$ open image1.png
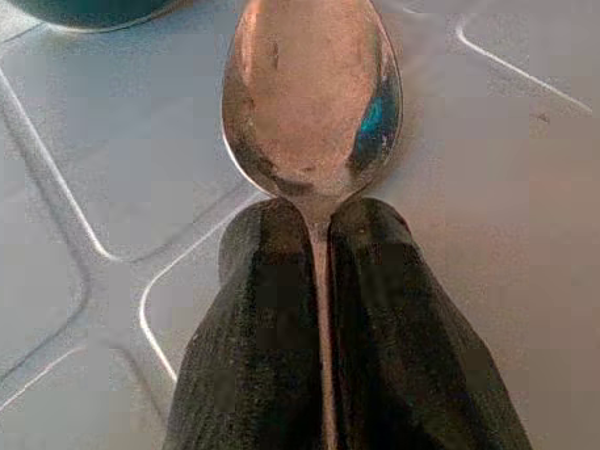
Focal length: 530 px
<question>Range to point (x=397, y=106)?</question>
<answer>124 millimeters</answer>
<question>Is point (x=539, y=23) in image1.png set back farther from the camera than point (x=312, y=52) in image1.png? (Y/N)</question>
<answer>Y</answer>
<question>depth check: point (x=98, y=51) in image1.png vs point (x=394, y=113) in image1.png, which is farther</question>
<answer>point (x=98, y=51) in image1.png</answer>
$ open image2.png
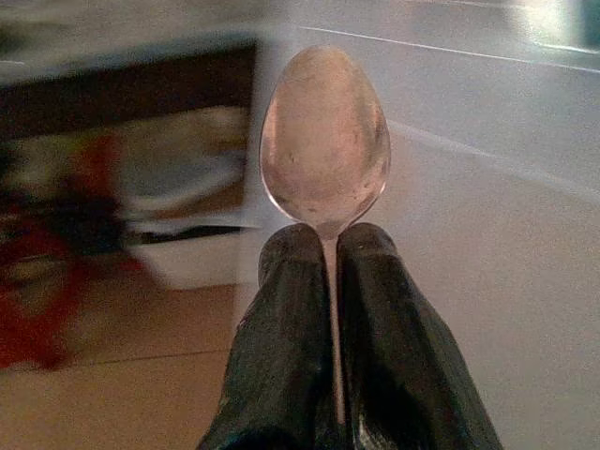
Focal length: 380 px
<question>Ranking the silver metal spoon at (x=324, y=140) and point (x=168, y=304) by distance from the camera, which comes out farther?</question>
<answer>point (x=168, y=304)</answer>
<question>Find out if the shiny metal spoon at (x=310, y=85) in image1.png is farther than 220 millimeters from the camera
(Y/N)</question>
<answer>N</answer>
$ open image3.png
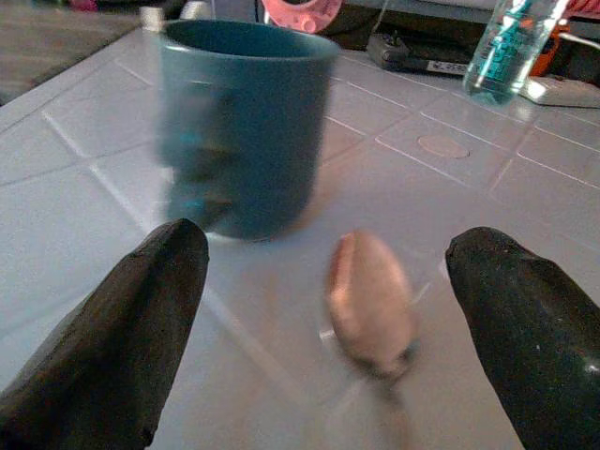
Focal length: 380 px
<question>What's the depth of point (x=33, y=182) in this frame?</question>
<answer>201 millimeters</answer>
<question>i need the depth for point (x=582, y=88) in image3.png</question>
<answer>495 millimeters</answer>
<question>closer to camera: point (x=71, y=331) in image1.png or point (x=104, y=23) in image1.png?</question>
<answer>point (x=71, y=331) in image1.png</answer>
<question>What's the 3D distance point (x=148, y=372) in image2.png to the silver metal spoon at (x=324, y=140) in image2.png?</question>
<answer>863 millimeters</answer>
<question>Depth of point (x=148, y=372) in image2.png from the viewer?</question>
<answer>829 millimeters</answer>
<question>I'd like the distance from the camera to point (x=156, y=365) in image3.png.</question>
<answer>69 millimeters</answer>
